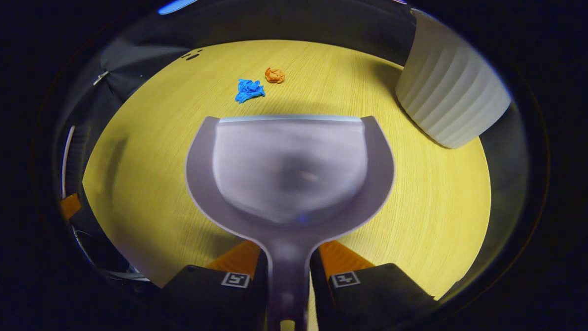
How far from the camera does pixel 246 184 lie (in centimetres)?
15.7

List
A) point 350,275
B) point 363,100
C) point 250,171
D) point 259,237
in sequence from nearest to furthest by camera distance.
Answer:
point 350,275
point 259,237
point 250,171
point 363,100

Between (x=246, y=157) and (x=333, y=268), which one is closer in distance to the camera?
(x=333, y=268)

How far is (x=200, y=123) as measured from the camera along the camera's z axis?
0.650ft

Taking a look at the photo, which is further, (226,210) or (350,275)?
(226,210)

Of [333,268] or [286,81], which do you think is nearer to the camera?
[333,268]

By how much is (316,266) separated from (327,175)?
0.100m

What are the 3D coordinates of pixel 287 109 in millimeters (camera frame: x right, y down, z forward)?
(-8, -87, 207)

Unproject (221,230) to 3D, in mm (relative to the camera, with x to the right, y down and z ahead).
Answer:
(-75, 77, 141)

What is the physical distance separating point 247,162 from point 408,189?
0.654ft

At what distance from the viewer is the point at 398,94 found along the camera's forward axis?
0.696 feet

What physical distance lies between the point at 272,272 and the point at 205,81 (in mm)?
366

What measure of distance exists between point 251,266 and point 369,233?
0.404 ft

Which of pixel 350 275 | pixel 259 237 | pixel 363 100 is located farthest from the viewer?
pixel 363 100

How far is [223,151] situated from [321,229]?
0.141 m

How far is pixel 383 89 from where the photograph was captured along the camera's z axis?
242mm

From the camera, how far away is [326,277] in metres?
0.072

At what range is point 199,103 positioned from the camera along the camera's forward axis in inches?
8.55

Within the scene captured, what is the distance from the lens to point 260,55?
289 mm

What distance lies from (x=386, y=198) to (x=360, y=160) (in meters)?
0.062

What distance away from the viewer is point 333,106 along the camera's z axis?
0.211m

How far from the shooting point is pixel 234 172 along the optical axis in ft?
0.530

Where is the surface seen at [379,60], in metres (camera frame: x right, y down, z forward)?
(0.252, -0.344, 0.312)
